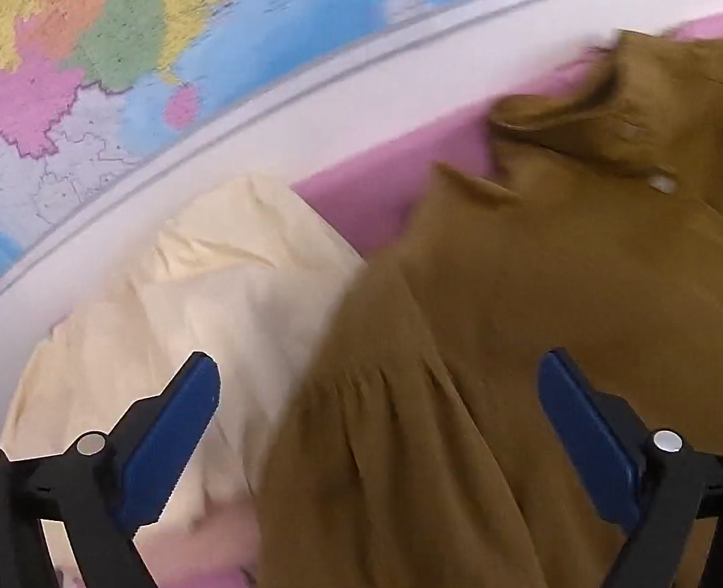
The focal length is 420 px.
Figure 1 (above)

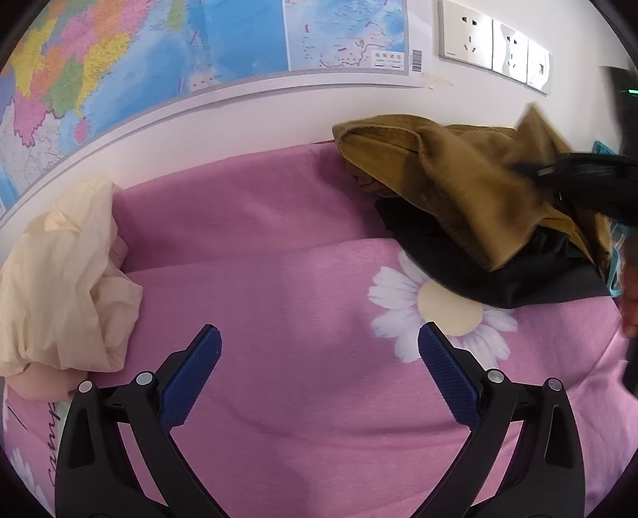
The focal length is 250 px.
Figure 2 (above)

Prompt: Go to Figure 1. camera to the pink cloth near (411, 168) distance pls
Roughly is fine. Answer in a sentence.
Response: The range from the camera to the pink cloth near (411, 168) is 371 mm.

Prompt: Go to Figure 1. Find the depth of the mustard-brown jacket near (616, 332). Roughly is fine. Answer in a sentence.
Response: Seen from the camera, the mustard-brown jacket near (616, 332) lies at a depth of 175 mm.

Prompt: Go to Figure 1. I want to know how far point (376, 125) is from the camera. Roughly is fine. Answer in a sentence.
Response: The estimated depth of point (376, 125) from the camera is 364 mm.

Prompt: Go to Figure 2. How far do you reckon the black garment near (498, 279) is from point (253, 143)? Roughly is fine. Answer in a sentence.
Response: distance from the black garment near (498, 279) to point (253, 143) is roughly 307 mm

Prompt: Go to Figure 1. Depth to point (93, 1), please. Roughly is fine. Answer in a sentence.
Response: Point (93, 1) lies at roughly 257 mm from the camera.

